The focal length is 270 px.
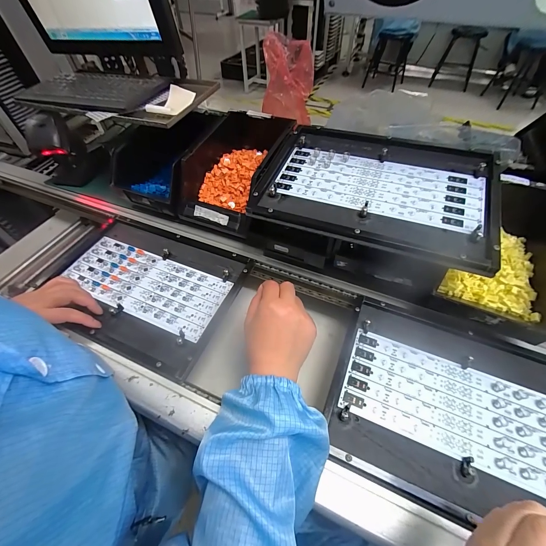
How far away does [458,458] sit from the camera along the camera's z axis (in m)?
0.311

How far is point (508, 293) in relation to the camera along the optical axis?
1.289 feet

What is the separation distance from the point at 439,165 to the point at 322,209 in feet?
0.666

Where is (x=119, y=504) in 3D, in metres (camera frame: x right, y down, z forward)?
(-0.134, 0.202, 0.236)

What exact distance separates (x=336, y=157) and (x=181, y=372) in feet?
1.354

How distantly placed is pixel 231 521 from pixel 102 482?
11.9 cm

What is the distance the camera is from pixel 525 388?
0.352m

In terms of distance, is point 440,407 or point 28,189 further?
point 28,189

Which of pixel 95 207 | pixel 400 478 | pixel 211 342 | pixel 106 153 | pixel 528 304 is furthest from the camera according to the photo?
pixel 106 153

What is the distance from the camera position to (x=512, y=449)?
314 mm

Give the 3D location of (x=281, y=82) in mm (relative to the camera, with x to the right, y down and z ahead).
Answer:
(18, -395, 561)

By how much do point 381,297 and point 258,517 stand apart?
32.7 cm

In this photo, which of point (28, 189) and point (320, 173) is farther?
point (28, 189)

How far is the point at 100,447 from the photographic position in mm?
240

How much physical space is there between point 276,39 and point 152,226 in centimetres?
47.6

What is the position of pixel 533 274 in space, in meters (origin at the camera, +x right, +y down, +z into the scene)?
(0.399, 0.002, 0.414)

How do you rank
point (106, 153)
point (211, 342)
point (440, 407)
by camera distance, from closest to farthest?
point (440, 407)
point (211, 342)
point (106, 153)

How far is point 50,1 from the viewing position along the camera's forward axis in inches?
19.81

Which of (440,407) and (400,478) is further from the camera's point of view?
(440,407)

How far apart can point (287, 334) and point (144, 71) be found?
67.1 cm

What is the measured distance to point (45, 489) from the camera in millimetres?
182

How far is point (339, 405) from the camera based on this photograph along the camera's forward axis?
0.350m

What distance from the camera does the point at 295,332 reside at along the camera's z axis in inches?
12.60
